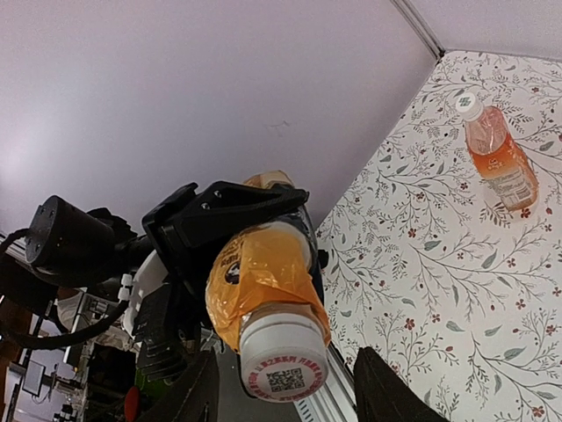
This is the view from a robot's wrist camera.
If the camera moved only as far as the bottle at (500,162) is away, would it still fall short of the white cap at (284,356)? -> No.
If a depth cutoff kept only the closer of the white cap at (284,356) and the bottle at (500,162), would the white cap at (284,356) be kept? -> Yes.
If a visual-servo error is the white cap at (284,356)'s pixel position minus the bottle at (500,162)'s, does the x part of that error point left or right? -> Left.
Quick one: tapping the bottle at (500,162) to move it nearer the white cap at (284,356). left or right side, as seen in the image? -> Right.
